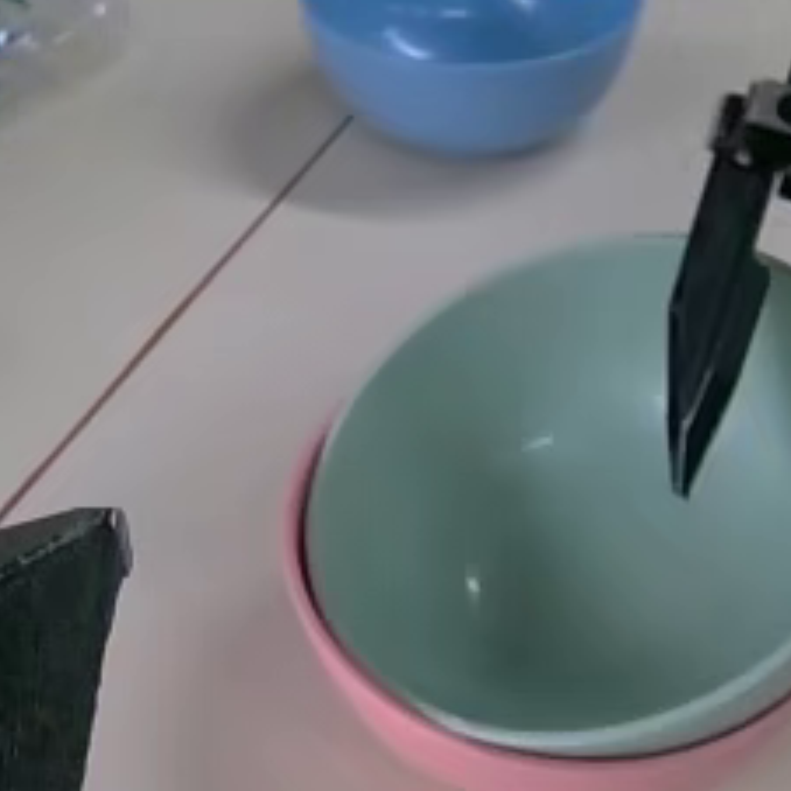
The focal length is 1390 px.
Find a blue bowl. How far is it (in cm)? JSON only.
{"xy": [474, 26], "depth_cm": 52.8}
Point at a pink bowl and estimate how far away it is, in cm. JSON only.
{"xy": [530, 785], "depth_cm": 27.1}
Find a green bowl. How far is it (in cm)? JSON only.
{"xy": [593, 484], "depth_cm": 32.8}
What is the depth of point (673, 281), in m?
0.294
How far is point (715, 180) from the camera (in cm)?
28.4
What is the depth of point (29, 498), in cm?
36.7
